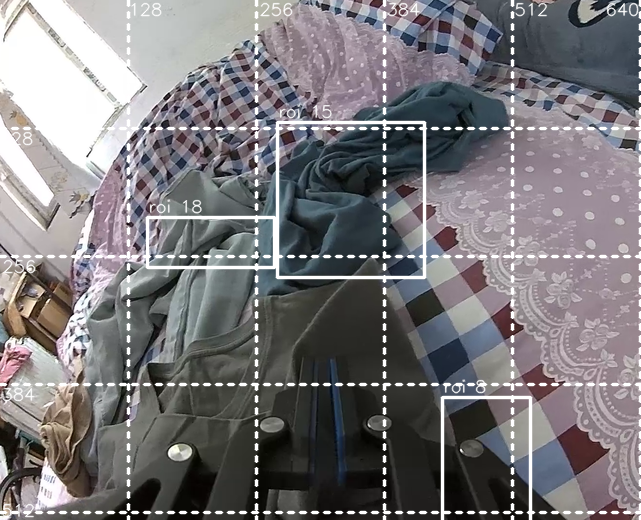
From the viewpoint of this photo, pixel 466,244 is 21.9 cm away.
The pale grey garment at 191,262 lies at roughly 46.6 cm from the camera.
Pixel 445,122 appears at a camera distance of 27.4 cm.
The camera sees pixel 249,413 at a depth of 21.2 cm.
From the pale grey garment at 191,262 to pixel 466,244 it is 41.3 cm.
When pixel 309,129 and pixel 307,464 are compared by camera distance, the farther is pixel 309,129.
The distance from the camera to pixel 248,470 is 5.7 cm.
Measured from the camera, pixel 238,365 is 25.3 cm away.
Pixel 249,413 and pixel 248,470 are 17.6 cm apart.
